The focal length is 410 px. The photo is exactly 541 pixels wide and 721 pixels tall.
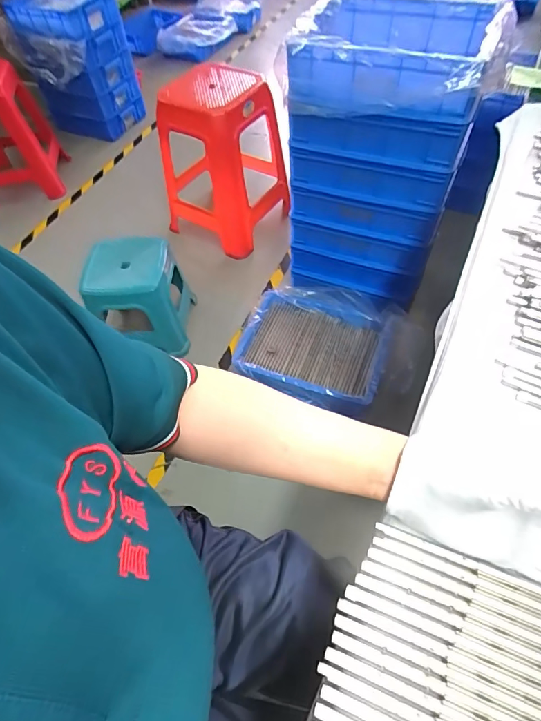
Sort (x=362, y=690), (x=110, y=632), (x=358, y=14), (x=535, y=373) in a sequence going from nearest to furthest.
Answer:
(x=110, y=632)
(x=362, y=690)
(x=535, y=373)
(x=358, y=14)

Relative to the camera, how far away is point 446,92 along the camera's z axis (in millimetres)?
817

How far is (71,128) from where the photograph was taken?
235.4 cm

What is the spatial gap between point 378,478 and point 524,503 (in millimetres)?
93

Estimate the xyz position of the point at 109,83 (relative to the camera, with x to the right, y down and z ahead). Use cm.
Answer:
(-79.3, -135.5, 210.3)

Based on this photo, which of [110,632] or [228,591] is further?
[228,591]

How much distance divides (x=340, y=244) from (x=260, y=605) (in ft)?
3.390

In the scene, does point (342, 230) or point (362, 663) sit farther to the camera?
point (342, 230)

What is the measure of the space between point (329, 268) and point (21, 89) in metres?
1.766

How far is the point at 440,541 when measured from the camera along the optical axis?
0.293 meters

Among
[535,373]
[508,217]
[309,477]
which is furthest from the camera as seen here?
[508,217]

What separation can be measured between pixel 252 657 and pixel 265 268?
5.285 feet

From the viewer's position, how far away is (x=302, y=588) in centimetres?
39.6

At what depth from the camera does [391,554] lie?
29.3 cm

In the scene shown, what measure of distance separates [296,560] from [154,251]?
102.1 centimetres

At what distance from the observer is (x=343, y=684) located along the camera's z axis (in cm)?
24.9

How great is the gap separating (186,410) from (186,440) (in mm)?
25

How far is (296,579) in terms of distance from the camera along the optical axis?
40.1 cm

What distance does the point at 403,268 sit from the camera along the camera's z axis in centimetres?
117.2

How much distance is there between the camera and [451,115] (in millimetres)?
855

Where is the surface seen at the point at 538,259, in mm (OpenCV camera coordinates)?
(287, -107, 455)

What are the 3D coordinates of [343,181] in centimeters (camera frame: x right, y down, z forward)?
(18.4, -45.2, 108.5)

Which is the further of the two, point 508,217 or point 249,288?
point 249,288
